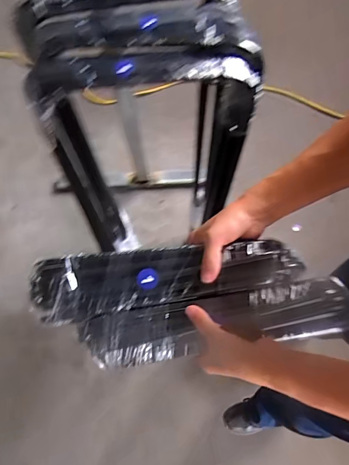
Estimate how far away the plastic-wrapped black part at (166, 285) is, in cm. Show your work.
Opposite edges: (29, 293), (304, 266)
Physical span ≈ 33.7 cm
Apparent span = sqrt((304 - 29)^2 + (293 - 266)^2) = 276 px
Focal length ≈ 360 px
Depth = focal length * physical span / apparent span = 360 * 33.7 / 276 = 44.0 cm
